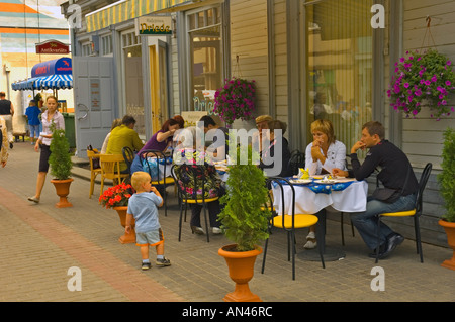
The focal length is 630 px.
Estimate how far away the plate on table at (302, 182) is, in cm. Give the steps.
Edge pixels: (289, 181), (312, 181)
Physical size ~ 23.4 cm
Apparent size = 312 - 289 = 23 px
Distance = focal length * physical size / apparent size = 630 * 23.4 / 23 = 641.0 cm
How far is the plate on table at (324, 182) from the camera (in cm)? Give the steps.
Edge pixels: (314, 182), (335, 181)
Physical size ~ 22.3 cm
Apparent size = sqrt((335 - 314)**2 + (182 - 181)**2) = 21 px
Distance = focal length * physical size / apparent size = 630 * 22.3 / 21 = 669.0 cm
